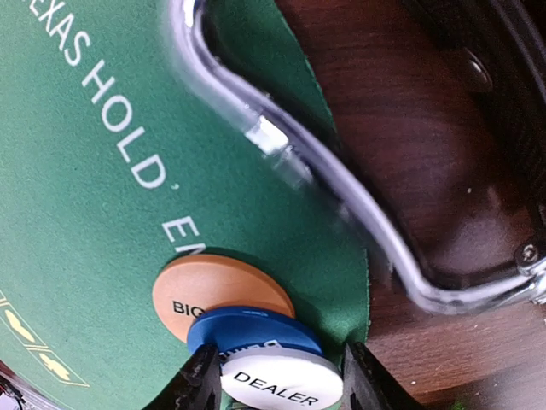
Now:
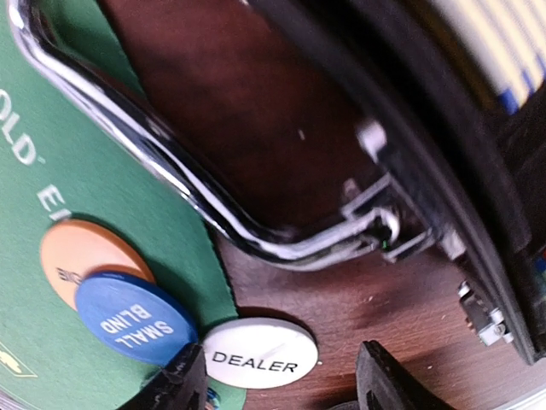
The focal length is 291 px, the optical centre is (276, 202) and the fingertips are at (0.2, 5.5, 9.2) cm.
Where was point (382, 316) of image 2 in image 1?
[472, 339]
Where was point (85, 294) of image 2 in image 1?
[205, 328]
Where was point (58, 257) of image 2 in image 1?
[178, 290]
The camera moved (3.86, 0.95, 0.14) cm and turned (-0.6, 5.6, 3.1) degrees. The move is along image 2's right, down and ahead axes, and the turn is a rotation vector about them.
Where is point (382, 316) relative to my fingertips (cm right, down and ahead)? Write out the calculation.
In image 1: (472, 339)
Lens distortion: too large to triangulate
Depth by eye ~ 9.7 cm
Right of the camera ~ 3.9 cm
Down from the camera ~ 4.2 cm
Offset = (right, down, depth) - fingertips = (3.9, 4.2, 9.7) - (0.2, 5.5, 9.2) = (3.7, -1.3, 0.5) cm
Is that point where the fingertips would close? maybe
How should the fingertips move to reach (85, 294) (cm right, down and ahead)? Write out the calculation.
In image 1: (205, 328)
Lens distortion: too large to triangulate
Depth by eye ~ 8.3 cm
Right of the camera ~ -6.7 cm
Down from the camera ~ 3.2 cm
Offset = (right, down, depth) - fingertips = (-6.7, 3.2, 8.3) - (0.2, 5.5, 9.2) = (-6.9, -2.3, -0.9) cm
Is that point where the fingertips would close? no
